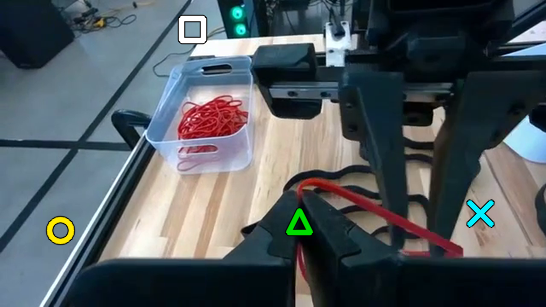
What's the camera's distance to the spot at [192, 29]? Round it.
approx. 2.7 metres
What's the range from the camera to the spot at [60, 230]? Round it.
approx. 1.4 metres
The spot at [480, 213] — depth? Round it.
approx. 0.3 metres
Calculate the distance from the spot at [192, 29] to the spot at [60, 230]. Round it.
approx. 2.1 metres
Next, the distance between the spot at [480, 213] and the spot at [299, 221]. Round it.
approx. 0.3 metres
